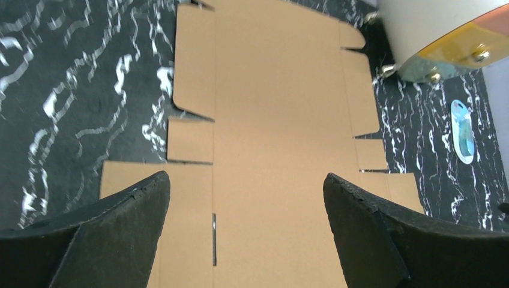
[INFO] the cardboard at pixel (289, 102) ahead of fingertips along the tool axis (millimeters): 236
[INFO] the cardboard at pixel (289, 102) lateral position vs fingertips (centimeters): right by 6.4
